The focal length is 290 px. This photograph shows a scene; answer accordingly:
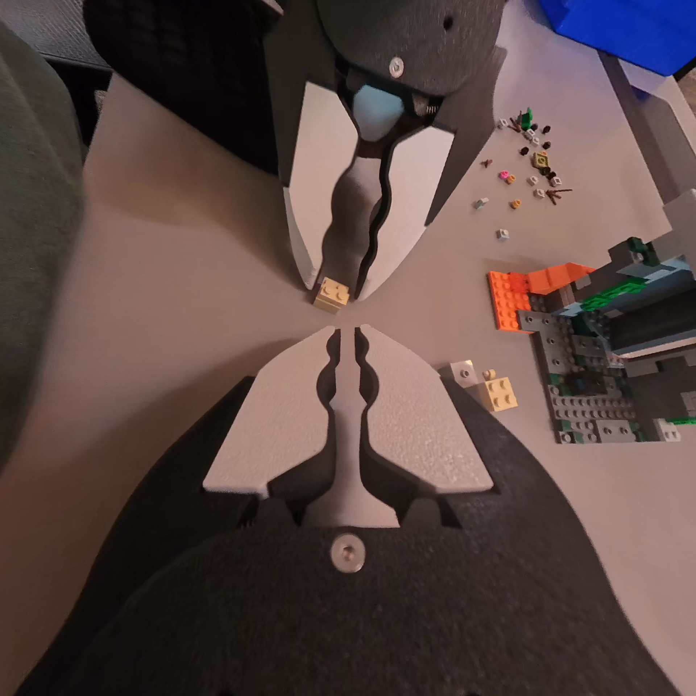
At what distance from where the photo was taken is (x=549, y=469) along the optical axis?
0.628 ft

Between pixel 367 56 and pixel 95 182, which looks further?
pixel 95 182

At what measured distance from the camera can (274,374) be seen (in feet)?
0.316

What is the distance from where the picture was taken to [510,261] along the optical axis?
0.243 metres

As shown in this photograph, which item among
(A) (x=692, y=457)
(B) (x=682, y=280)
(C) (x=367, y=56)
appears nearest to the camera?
(C) (x=367, y=56)

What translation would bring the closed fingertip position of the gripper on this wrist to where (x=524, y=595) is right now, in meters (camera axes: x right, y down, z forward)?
(0.027, 0.046, -0.099)

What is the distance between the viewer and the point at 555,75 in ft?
1.230

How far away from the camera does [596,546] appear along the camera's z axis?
18.4 cm

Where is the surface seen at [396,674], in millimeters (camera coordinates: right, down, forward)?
(6, 42, 38)

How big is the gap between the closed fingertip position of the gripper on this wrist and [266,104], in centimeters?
16.8

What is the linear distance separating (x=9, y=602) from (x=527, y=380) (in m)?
0.281

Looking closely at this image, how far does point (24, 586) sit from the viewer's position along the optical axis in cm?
10.9

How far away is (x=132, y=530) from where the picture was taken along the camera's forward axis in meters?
0.056

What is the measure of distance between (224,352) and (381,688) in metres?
0.144

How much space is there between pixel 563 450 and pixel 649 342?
0.326 feet

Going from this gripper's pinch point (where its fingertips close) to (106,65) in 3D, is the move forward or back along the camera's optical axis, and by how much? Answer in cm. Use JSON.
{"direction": "forward", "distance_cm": 8.4}

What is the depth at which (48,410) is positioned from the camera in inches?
5.00

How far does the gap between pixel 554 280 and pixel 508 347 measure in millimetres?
64

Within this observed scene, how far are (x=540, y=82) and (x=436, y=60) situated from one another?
37.6 centimetres

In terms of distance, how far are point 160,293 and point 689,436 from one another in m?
0.402

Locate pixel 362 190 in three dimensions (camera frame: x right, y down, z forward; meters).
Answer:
(0.011, -0.118, 0.220)

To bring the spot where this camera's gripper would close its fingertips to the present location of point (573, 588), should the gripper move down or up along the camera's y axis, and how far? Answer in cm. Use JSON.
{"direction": "down", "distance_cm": 4.9}

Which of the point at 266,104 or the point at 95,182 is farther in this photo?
the point at 266,104

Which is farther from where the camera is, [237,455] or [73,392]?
[73,392]

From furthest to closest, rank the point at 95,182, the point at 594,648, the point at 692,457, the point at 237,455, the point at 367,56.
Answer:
the point at 692,457
the point at 95,182
the point at 367,56
the point at 237,455
the point at 594,648

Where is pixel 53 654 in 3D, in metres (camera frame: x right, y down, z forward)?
(-0.043, 0.044, 0.042)

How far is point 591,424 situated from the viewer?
206 millimetres
